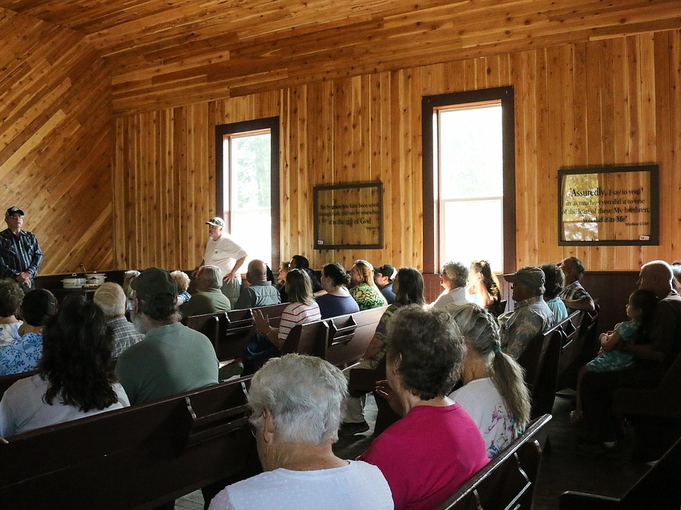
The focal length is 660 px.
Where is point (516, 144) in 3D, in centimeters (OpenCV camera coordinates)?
(198, -124, 738)

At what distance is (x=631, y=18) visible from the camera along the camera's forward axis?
674 cm

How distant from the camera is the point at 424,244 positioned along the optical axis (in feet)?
26.1

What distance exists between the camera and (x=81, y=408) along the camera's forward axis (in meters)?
2.28

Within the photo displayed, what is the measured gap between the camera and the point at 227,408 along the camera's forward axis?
2.67 m

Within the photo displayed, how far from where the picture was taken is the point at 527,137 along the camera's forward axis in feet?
24.0

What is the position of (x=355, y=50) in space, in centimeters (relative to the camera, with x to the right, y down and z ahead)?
(19, -259, 835)

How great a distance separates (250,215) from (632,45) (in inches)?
212

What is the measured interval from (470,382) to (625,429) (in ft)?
9.90

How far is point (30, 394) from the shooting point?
2251mm

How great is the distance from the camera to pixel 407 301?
4662 mm

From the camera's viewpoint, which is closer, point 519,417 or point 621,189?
point 519,417

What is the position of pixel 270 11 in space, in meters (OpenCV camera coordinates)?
(-0.89, -3.08, 8.35)

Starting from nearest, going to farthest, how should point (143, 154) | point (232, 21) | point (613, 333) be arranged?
1. point (613, 333)
2. point (232, 21)
3. point (143, 154)

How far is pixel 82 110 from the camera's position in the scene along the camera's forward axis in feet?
33.2

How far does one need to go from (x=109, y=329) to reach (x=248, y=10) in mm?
6904

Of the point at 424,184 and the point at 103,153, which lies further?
the point at 103,153

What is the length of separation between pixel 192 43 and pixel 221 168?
5.99 ft

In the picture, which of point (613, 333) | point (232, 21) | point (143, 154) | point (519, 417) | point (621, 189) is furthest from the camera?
point (143, 154)

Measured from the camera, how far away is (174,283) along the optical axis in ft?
10.1

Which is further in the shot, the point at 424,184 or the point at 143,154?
the point at 143,154

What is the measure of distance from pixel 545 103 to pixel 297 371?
21.2 ft

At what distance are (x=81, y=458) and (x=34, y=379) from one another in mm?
394
